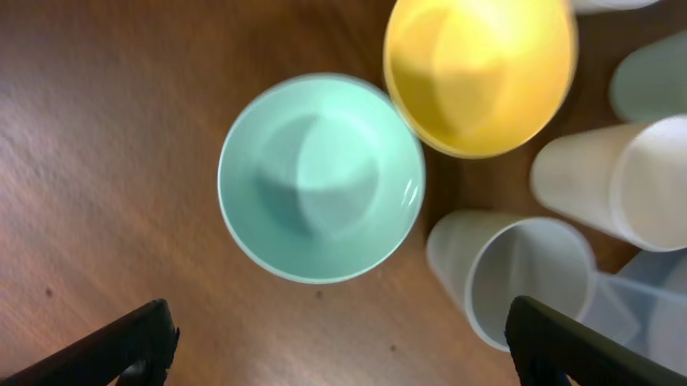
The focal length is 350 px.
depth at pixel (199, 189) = 9 inches
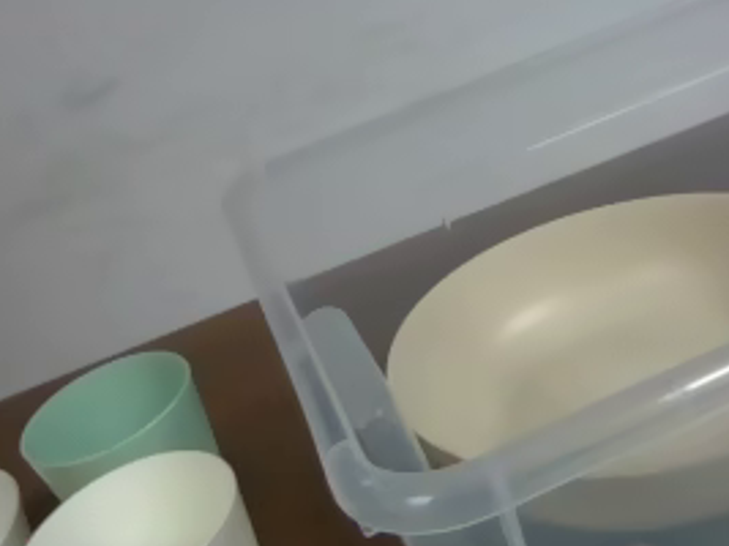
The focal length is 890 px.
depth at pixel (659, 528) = 8 inches
